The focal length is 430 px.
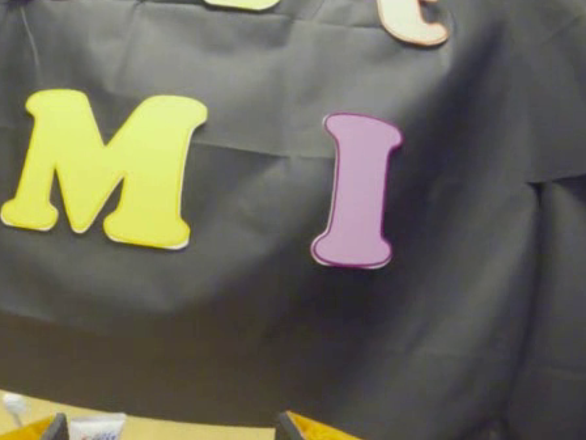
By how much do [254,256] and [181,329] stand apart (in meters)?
0.189

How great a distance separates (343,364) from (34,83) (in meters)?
0.892

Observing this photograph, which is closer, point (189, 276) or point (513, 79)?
point (189, 276)

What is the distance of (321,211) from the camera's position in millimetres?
734

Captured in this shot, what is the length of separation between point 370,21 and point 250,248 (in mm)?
651

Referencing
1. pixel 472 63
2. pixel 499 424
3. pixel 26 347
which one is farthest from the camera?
pixel 472 63

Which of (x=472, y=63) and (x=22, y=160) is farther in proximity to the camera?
(x=472, y=63)

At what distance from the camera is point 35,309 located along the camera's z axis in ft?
1.998

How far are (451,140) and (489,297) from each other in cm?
36.0

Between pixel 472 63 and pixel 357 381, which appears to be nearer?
pixel 357 381

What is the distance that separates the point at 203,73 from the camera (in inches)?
30.85

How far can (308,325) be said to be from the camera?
0.724 metres

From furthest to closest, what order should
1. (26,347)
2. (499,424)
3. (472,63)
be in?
(472,63)
(499,424)
(26,347)

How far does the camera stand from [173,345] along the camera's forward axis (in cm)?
66.7

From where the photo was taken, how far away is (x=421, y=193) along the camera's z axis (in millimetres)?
787

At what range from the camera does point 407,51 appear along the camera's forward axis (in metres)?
0.849

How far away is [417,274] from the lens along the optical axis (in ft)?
2.528

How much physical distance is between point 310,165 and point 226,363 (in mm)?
423

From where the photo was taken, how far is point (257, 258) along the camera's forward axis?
706mm

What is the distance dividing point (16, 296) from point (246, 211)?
447 millimetres

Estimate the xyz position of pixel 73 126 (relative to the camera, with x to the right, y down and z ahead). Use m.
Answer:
(-0.408, -0.210, 0.704)

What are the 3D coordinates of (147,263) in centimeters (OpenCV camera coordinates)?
(-24.5, 8.5, 67.7)

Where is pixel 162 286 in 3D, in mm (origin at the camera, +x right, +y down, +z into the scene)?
(-216, 127, 672)
